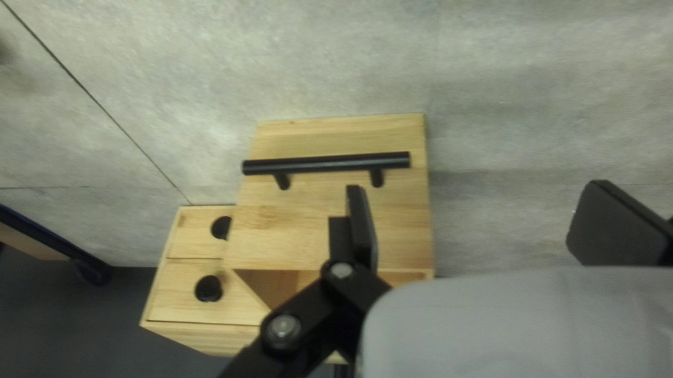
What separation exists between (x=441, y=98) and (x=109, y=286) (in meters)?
0.787

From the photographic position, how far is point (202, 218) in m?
0.505

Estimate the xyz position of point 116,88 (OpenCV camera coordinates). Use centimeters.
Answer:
(-20.9, -10.0, 36.2)

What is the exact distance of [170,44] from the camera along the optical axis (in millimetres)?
312

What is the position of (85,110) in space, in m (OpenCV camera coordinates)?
(-0.257, -0.084, 0.388)

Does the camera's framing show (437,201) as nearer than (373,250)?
No

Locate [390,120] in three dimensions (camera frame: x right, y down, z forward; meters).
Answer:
(0.051, -0.065, 0.344)

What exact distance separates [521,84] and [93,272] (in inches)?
32.83

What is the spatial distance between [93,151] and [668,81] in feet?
1.848

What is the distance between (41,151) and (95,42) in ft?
0.717

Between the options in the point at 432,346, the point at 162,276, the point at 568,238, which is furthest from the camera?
the point at 162,276

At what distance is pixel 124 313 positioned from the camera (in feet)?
2.510

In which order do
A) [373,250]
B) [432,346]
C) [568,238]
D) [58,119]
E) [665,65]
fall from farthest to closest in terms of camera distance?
1. [58,119]
2. [665,65]
3. [568,238]
4. [373,250]
5. [432,346]

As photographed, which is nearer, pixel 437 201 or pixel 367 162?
pixel 367 162

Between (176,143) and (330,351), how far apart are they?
15.02 inches

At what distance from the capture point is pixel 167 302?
17.94 inches

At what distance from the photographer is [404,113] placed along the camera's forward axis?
34.7cm

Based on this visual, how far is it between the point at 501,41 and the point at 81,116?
40.9 centimetres

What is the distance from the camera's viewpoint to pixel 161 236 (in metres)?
0.643

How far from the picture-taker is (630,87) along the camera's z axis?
11.52 inches

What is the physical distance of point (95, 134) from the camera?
42.1 centimetres

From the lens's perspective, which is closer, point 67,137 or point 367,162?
point 367,162

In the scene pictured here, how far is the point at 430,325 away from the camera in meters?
0.072
